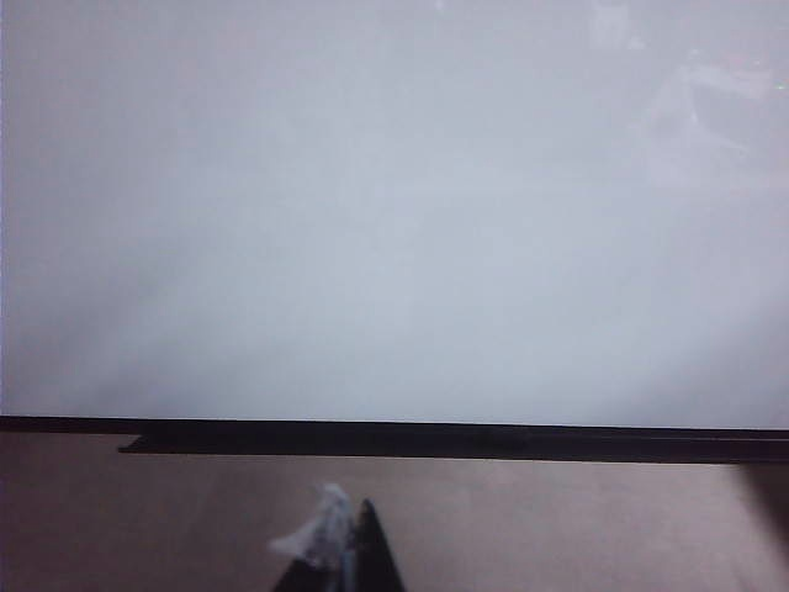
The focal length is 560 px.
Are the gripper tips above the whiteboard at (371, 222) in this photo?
no
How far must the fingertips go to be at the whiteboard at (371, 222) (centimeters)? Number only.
33.6
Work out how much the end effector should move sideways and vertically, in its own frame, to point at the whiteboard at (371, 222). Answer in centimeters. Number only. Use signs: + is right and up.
(-1.9, -7.4)
